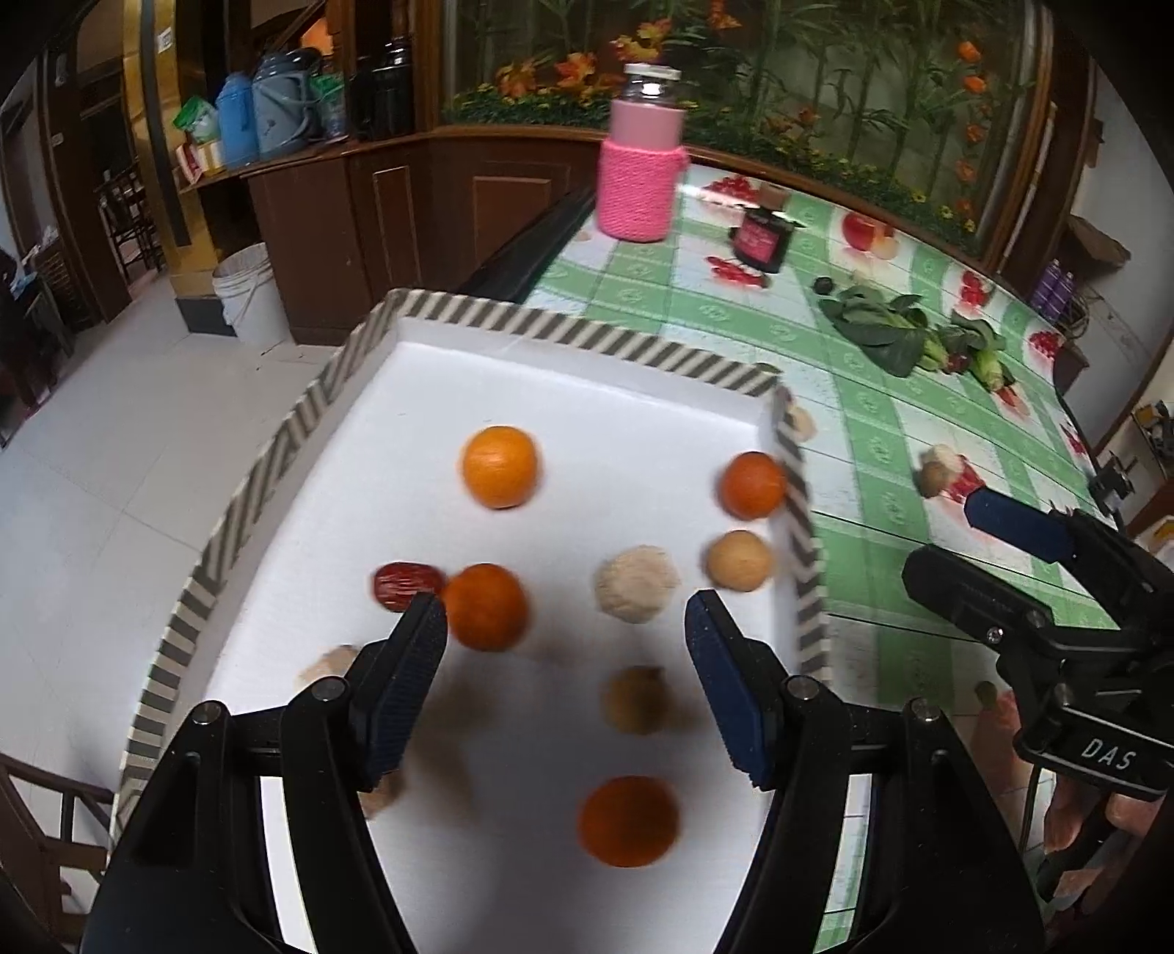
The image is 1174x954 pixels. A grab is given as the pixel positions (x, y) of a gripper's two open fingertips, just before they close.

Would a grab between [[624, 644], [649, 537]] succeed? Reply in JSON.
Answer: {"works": true}

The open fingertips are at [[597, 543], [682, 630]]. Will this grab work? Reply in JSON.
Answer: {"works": true}

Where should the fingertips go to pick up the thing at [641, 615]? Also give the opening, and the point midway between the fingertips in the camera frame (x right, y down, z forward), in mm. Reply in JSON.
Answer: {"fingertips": [[581, 554], [685, 621]], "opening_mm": 49, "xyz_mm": [27, 42, 174]}

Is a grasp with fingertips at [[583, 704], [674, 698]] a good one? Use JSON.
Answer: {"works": true}

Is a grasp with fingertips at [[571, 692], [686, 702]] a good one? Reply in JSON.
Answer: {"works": true}

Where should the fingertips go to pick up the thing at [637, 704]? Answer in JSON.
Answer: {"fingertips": [[600, 653], [663, 757]]}

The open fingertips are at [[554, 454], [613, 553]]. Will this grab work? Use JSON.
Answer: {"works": false, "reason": "slips"}

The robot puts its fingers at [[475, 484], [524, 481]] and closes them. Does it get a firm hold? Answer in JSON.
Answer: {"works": false, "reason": "too_narrow"}

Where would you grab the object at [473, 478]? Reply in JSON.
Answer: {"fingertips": [[437, 482], [563, 482]]}

